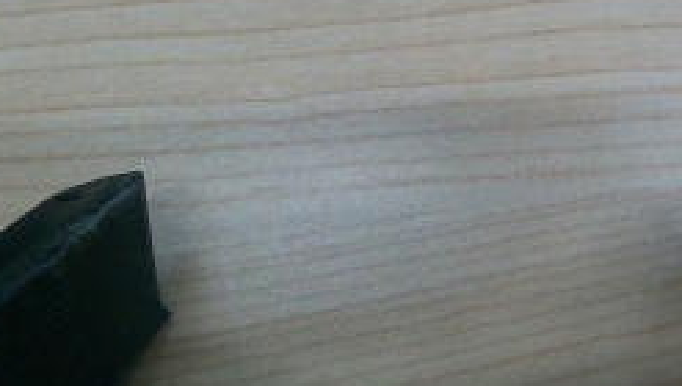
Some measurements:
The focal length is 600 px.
How far is the spot at (211, 379) from where the picture was taken? Answer in a sentence.
The z-distance from the camera to the spot at (211, 379) is 0.099 meters.
does the camera sit more than 0.06 meters from the spot at (641, 169)
yes
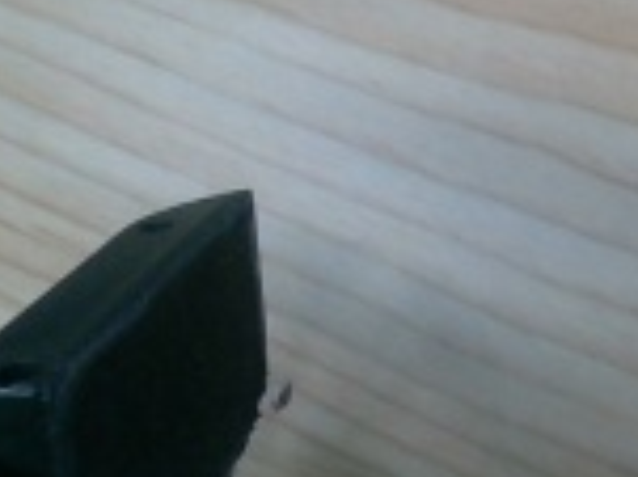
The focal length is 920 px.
How far is the spot at (407, 200) from where the picture was taken? Answer in a sentence.
The z-distance from the camera to the spot at (407, 200) is 0.126 meters.
does the camera sit more than 0.1 meters from the spot at (61, 31)
yes
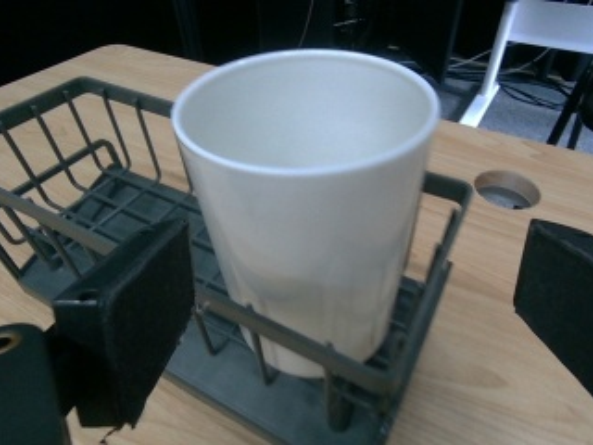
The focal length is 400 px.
How far is the spot at (104, 342) from where the picture was taken? Answer in a sentence.
The z-distance from the camera to the spot at (104, 342) is 0.062 meters.
does the camera sit more than 0.08 meters from the spot at (280, 149)
yes
